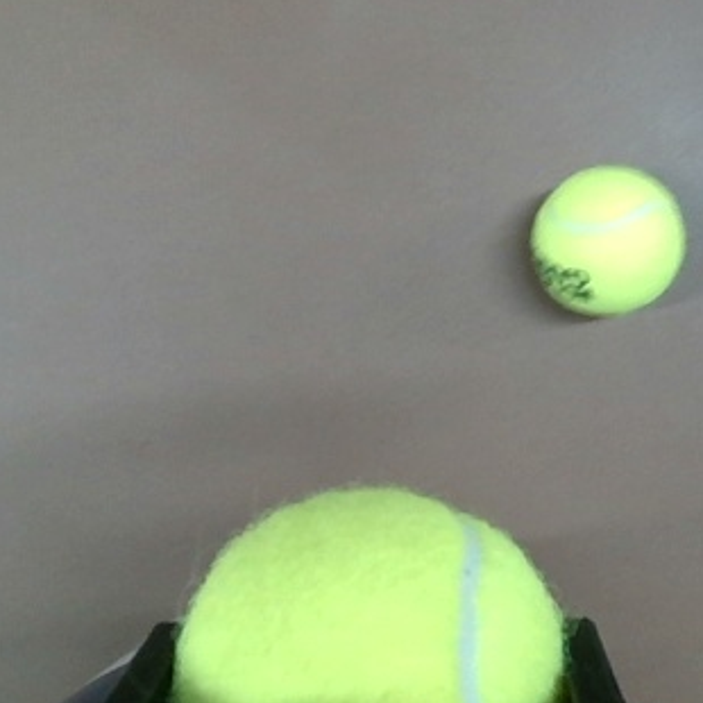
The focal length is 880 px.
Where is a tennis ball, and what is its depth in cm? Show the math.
Pixel: (373, 649)
Edge pixels: (175, 681), (561, 681)
Size in pixels = 561 - 175 = 386 px
Real size ~ 5.9 cm
Depth = focal length * real size / size in pixels = 880 * 5.9 / 386 = 13.5 cm
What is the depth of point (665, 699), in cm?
45.0
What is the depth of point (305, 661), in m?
0.123
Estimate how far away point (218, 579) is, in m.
0.139
